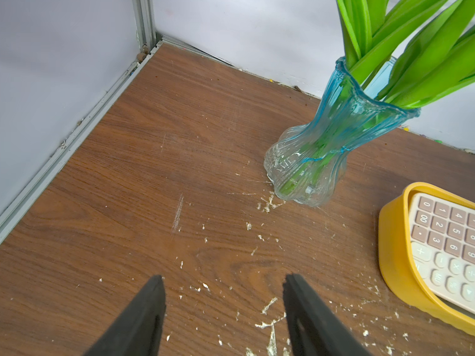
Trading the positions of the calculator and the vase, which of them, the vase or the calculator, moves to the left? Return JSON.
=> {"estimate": "the calculator"}
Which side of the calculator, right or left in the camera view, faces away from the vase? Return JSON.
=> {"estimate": "right"}
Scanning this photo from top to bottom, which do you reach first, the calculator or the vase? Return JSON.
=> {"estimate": "the vase"}
